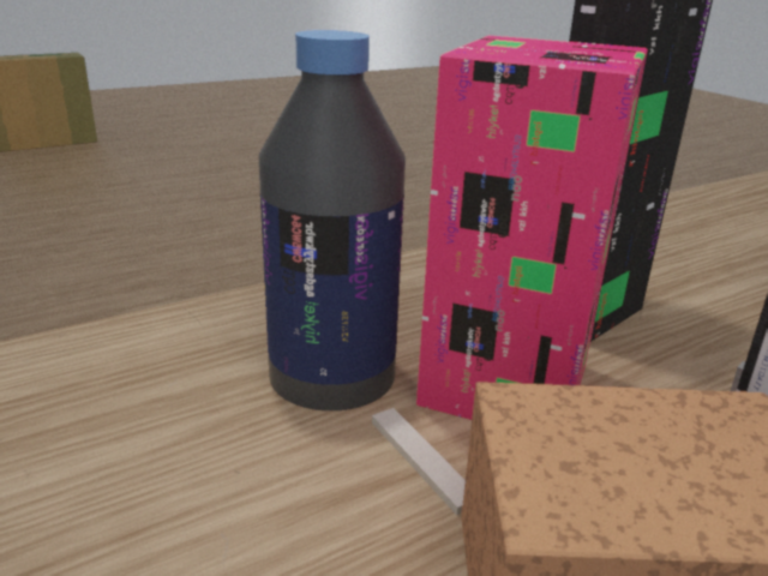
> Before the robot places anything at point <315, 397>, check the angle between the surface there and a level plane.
90 deg.
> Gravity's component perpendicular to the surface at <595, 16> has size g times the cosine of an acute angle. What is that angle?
90 deg.
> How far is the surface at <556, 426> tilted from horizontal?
0 deg.
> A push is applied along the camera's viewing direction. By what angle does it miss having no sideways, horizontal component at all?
63 deg.
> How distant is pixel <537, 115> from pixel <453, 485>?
14.7 cm.
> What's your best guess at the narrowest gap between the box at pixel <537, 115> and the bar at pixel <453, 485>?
1.3 cm.
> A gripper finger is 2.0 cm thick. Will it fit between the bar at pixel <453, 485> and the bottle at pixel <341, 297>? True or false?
False.
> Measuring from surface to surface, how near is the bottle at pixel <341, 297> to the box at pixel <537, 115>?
1.6 cm.
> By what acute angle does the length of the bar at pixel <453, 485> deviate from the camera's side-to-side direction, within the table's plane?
59 deg.
